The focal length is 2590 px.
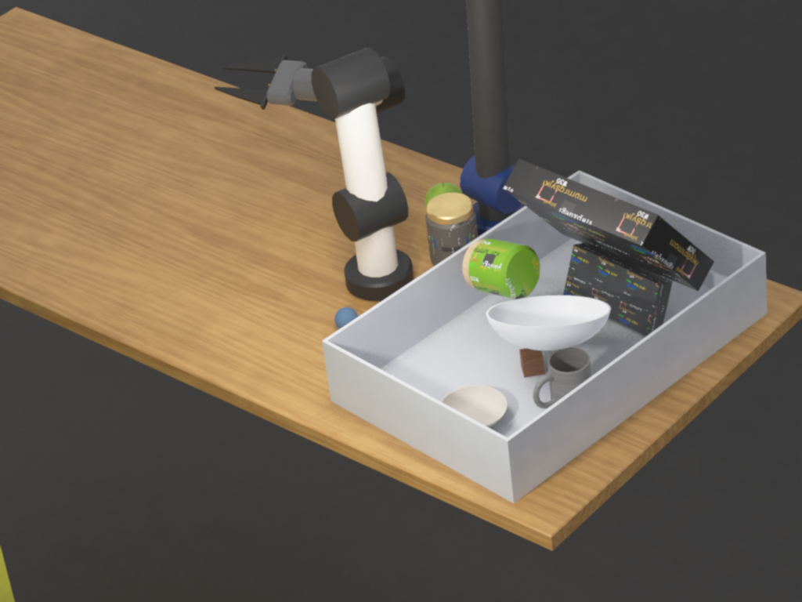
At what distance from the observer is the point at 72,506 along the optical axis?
514.8 cm

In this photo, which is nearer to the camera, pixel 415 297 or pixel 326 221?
pixel 415 297

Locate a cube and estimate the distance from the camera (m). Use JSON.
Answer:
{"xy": [532, 362], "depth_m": 4.097}

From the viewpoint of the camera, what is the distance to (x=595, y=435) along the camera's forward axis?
3964mm

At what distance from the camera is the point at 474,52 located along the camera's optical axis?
4.246 metres

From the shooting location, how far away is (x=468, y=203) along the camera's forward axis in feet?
14.222

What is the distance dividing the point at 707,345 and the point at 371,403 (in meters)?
0.543

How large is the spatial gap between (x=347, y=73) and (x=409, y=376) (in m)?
0.494

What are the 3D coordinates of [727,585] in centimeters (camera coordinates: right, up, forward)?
(60.3, -52.3, 477.2)

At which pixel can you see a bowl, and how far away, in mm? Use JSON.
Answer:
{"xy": [548, 320], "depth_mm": 4118}

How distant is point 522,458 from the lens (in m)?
3.846

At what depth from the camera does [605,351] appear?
414.7 centimetres

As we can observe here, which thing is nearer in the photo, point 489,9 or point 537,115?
point 489,9

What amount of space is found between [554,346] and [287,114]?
1051 millimetres

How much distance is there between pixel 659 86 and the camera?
20.344 feet

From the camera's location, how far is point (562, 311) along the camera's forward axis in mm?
4123

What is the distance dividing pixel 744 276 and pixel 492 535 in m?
1.047

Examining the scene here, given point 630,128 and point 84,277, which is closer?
point 84,277

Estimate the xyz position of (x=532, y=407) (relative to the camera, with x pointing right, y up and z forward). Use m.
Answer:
(0.205, -0.167, 4.049)
